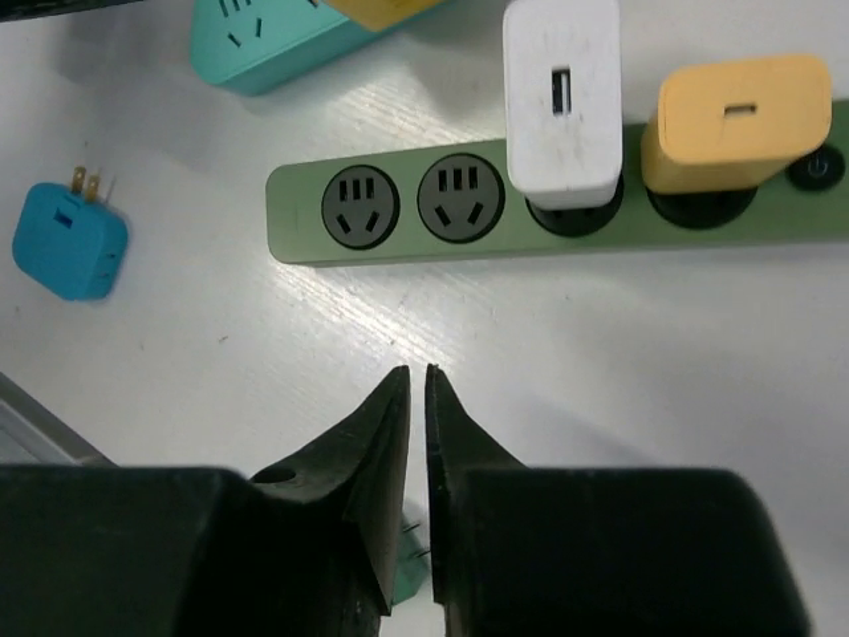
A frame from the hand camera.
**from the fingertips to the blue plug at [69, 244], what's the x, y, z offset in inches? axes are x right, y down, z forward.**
(-8.0, -2.3, 5.8)

